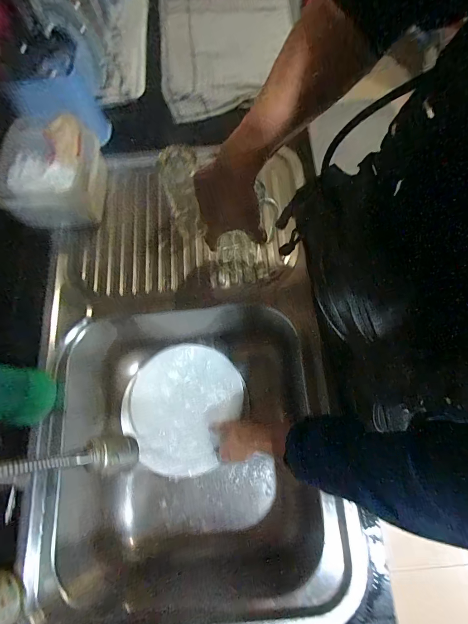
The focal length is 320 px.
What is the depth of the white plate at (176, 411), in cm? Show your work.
Opposite edges: (184, 344), (184, 478)
Real size: about 28.2 cm
Apparent size = 478 - 344 = 134 px
Depth = focal length * real size / apparent size = 320 * 28.2 / 134 = 67.3 cm
